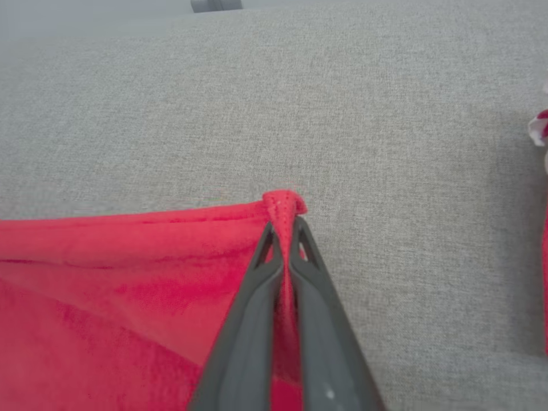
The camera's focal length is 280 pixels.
[request] How far from the camera would you say the spot at pixel (178,149) is? (Unit: cm) Tell me briefly.
[reply] Roughly 20.8cm.
[request] Camera distance of the spot at pixel (144,131)? (Unit: cm) Tell me briefly.
[reply] Roughly 22.2cm.
[request] Less than 35cm from the camera: is that where the spot at pixel (280,120) is?
[reply] Yes
[request] Distance, the spot at pixel (280,120) to the spot at pixel (318,40)? (Unit: cm) Tell me briefly.
[reply] My estimate is 9.8cm.
[request] Relative to the camera, is the spot at pixel (318,40) farther off than the spot at pixel (488,257)?
[reply] Yes
[request] Let me know the depth of the spot at pixel (132,173). (Unit: cm) Tell me briefly.
[reply] It's 20.5cm away.
[request] Along the viewing direction, how far away is the spot at pixel (206,201)? (Unit: cm) Tell me briefly.
[reply] Looks like 18.4cm.
